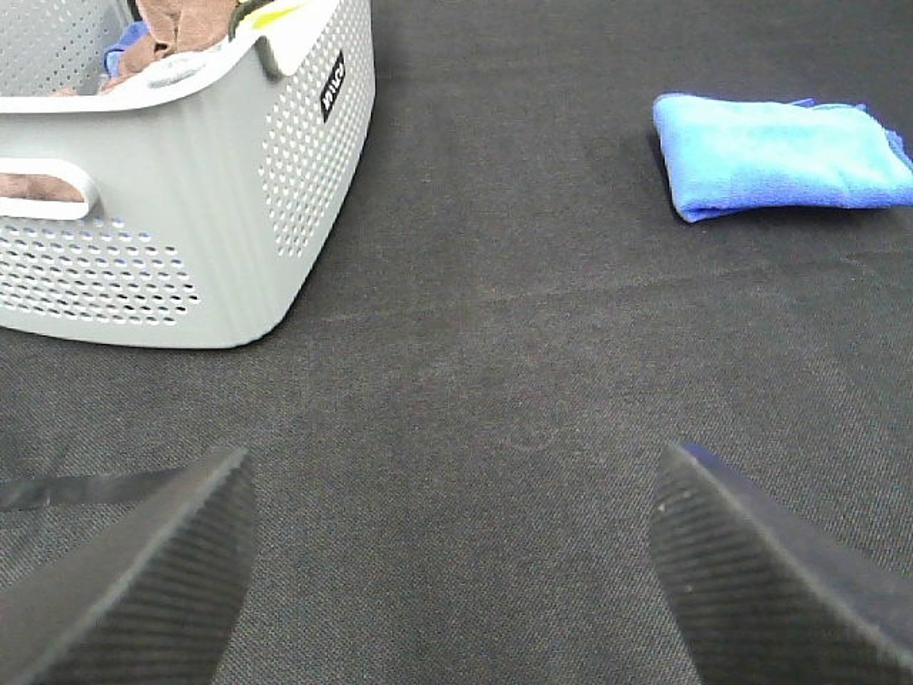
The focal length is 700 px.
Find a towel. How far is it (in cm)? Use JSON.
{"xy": [776, 153], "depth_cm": 51.0}
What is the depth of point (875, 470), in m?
0.394
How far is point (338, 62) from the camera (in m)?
0.482
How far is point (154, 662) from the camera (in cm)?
8.3
